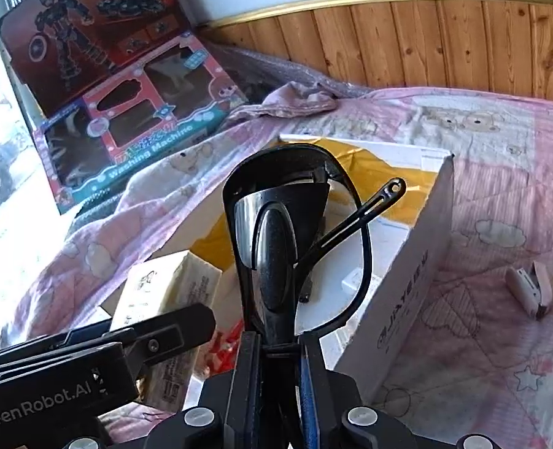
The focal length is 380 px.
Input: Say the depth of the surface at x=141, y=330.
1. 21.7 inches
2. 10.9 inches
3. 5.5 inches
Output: 3
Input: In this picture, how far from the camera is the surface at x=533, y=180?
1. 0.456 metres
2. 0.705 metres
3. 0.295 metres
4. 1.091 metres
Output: 1
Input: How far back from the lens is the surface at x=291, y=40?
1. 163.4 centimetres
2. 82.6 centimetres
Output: 2
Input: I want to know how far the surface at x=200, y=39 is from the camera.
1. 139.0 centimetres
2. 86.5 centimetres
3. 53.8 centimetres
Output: 2
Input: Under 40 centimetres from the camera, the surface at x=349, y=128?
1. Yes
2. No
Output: 2
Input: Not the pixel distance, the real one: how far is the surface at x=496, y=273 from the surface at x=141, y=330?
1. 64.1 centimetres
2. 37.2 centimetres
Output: 2
